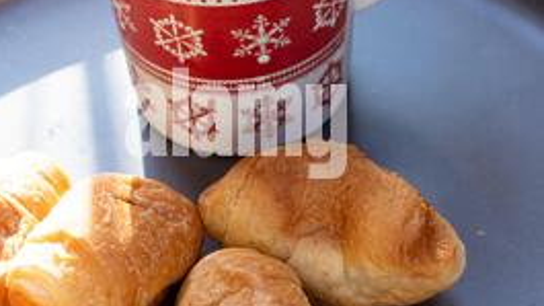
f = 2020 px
How broad is the golden baked pastry at column 337, row 228 (millimetres)?
=> 44
From the image, estimate how long the golden baked pastry at column 337, row 228 really is. [millimetres]
=> 78
I want to know how far the golden baked pastry at column 337, row 228 is from the camera. [millimetres]
=> 593
